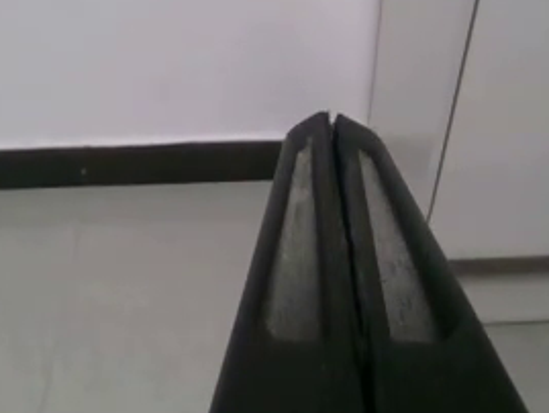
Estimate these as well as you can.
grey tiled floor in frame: YES
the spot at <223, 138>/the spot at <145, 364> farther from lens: spot at <223, 138>
